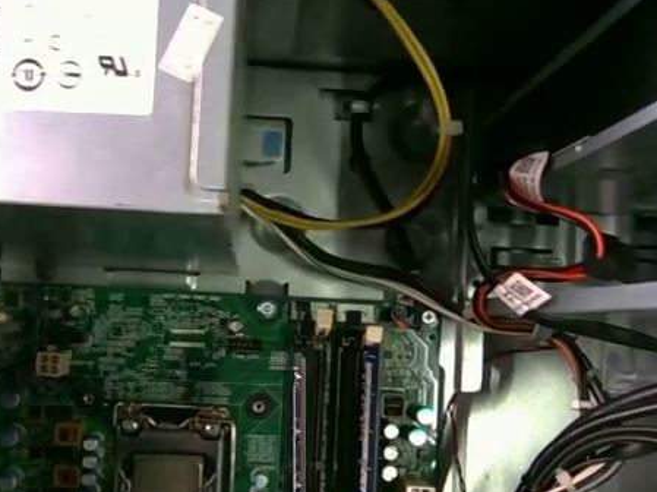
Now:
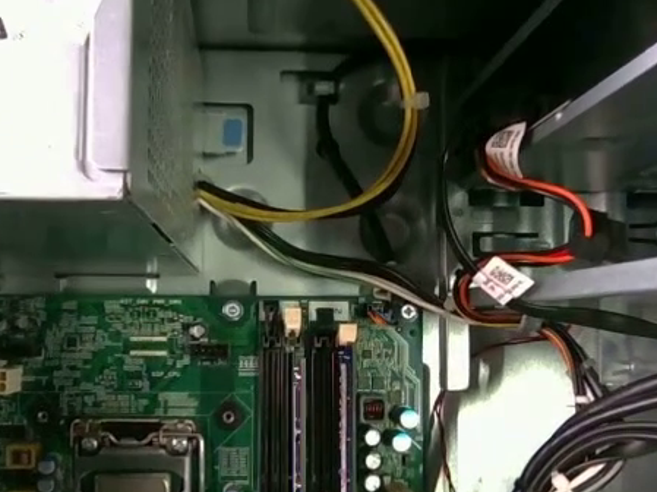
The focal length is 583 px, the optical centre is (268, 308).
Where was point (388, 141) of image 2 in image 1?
[415, 158]
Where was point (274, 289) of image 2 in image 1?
[304, 290]
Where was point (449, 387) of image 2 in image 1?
[463, 388]
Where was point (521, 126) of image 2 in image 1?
[544, 155]
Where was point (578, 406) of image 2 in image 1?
[582, 410]
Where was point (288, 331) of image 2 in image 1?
[319, 330]
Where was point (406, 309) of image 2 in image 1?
[426, 315]
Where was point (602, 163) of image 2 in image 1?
[614, 190]
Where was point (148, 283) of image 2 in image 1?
[188, 279]
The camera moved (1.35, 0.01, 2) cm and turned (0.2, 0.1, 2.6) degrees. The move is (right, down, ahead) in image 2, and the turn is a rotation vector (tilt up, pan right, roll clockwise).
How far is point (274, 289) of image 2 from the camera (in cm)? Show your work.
Same point in image 1: (304, 290)
Lens distortion: small
With the camera's turn undone = (304, 290) rotated by (-0.2, -0.1, -2.6) degrees = (302, 290)
Parallax in x = 302 - 274 = 28 px
Pixels from centre = 302 - 268 = 34 px
Depth = (focal length * move right - pixels from centre * move ahead) / parallax = (583 * 1.35 - 34 * 2) / 28 = (787.05 - 68) / 28 = 719.05 / 28 = 25.7 cm
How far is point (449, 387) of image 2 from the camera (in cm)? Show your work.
Same point in image 1: (463, 388)
Lens distortion: small
With the camera's turn undone = (463, 388) rotated by (-0.2, -0.1, -2.6) degrees = (465, 381)
Parallax in x = 465 - 449 = 16 px
Pixels from centre = 465 - 268 = 197 px
Depth = (focal length * move right - pixels from centre * move ahead) / parallax = (583 * 1.35 - 197 * 2) / 16 = (787.05 - 394) / 16 = 393.05 / 16 = 24.6 cm
